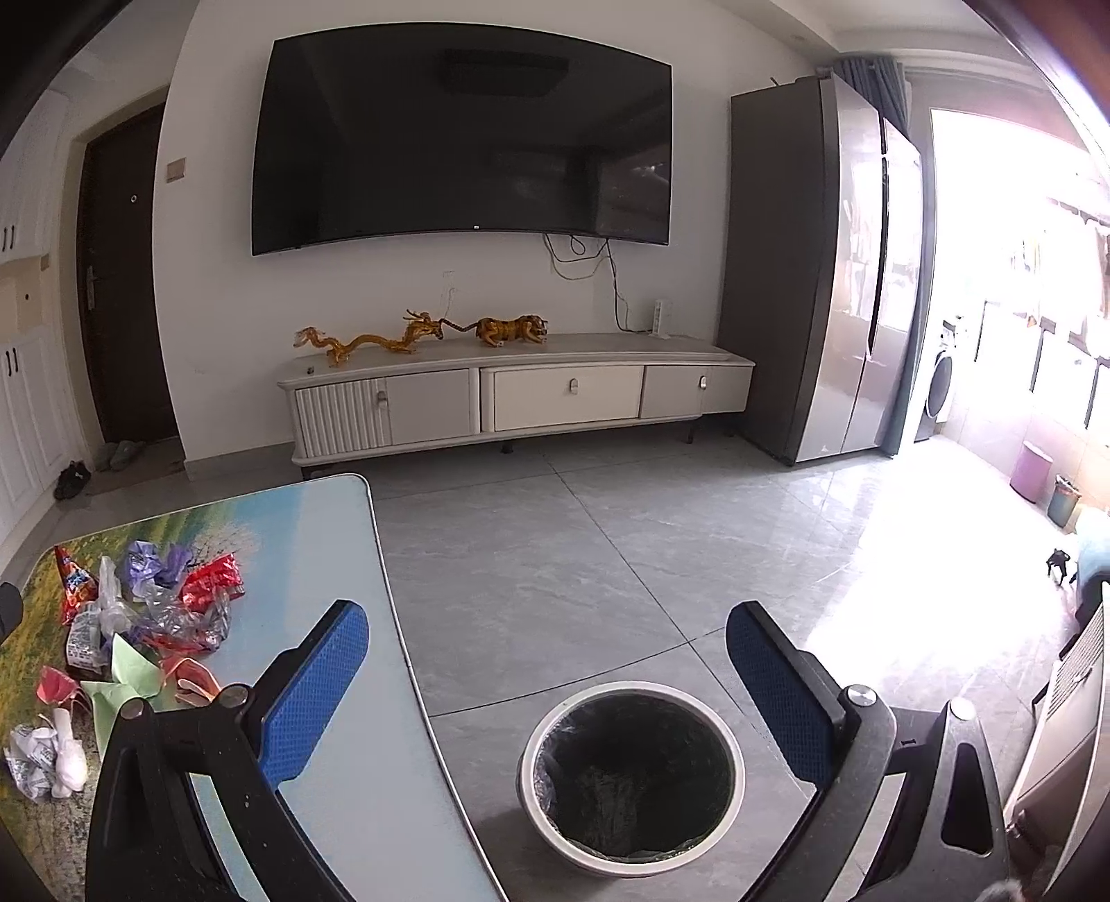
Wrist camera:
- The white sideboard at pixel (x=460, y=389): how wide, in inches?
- about 12.6 in
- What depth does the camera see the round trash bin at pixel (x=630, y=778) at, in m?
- about 0.518 m
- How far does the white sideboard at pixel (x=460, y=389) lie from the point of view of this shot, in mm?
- about 1301 mm
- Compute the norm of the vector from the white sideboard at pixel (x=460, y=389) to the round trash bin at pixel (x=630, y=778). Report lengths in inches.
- about 45.1 in
